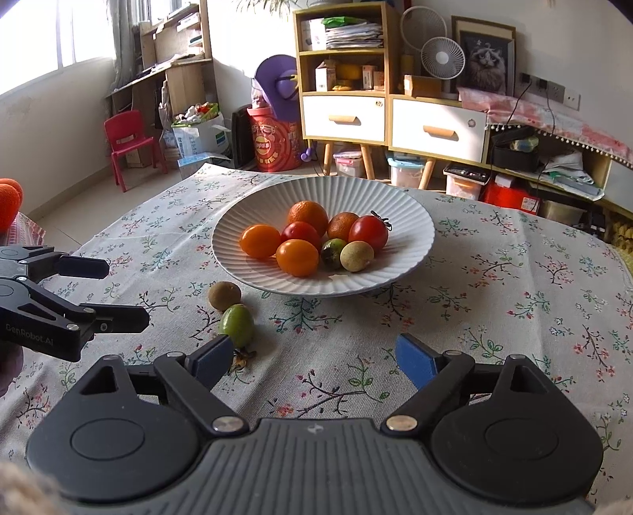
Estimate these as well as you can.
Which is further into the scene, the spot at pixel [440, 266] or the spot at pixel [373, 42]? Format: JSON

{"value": "spot at pixel [373, 42]"}

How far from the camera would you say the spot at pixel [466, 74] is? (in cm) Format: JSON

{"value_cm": 88.4}

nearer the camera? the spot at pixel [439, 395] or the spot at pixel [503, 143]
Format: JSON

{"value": "spot at pixel [439, 395]"}

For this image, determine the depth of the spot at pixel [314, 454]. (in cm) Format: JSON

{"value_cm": 4.8}

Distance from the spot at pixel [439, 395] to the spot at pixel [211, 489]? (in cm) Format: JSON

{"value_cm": 5.7}

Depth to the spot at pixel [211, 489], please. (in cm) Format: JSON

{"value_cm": 3.7}

